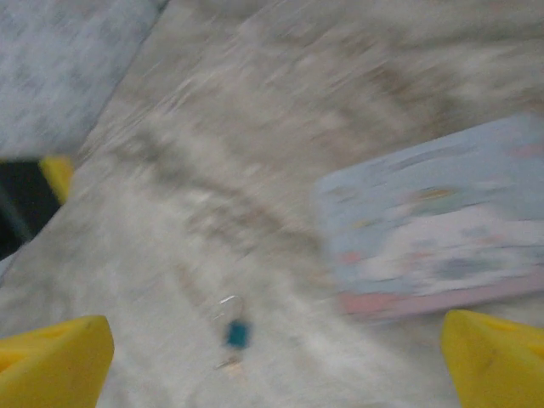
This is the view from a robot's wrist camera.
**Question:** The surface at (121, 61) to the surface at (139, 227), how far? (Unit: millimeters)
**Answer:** The distance is about 428 millimeters.

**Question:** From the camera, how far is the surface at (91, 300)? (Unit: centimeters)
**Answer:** Roughly 44.3 centimeters from the viewpoint.

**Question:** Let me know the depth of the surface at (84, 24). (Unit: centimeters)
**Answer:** 61.6 centimeters from the camera.

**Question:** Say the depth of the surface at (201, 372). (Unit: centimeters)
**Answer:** About 34.8 centimeters from the camera.

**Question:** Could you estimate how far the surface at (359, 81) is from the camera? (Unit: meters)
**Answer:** I'd say 0.417 meters.

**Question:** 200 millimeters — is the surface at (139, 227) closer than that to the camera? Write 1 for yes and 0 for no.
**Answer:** 0

